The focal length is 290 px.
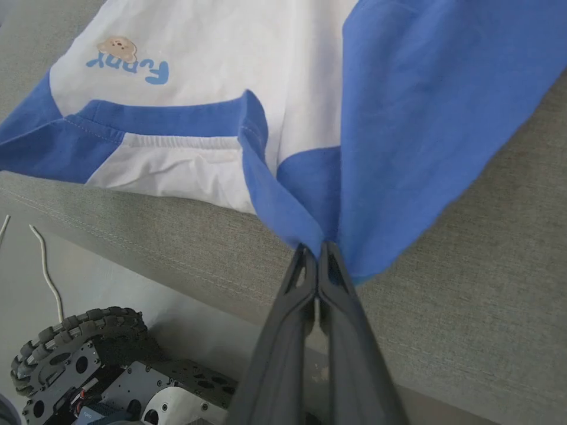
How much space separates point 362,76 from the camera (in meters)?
0.163

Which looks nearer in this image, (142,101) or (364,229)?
(364,229)

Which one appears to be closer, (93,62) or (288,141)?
(288,141)

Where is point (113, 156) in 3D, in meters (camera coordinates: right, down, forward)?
(-0.119, -0.039, 0.222)

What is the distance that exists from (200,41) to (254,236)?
167 millimetres

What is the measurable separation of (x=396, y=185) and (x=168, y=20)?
239mm

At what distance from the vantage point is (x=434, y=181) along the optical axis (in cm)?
15.2

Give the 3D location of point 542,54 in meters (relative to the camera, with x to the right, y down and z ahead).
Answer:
(0.147, -0.091, 0.151)

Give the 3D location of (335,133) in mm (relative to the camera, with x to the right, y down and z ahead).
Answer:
(31, -48, 177)

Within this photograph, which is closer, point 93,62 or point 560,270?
point 560,270

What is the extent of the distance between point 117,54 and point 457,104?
257 mm

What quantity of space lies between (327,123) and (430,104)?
0.195ft

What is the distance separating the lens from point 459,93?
157mm

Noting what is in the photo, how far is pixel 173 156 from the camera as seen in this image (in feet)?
0.709

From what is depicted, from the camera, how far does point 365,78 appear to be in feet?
0.533

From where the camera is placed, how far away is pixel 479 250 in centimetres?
15.7

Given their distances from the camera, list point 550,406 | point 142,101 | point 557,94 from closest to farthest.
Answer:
1. point 550,406
2. point 557,94
3. point 142,101

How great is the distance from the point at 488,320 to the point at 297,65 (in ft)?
0.643

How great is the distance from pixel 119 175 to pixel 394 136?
7.38 inches

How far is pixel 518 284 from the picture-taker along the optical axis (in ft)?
0.476

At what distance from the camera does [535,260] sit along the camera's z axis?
0.144 meters

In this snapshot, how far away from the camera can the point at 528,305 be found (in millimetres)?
141

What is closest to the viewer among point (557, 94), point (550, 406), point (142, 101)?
point (550, 406)
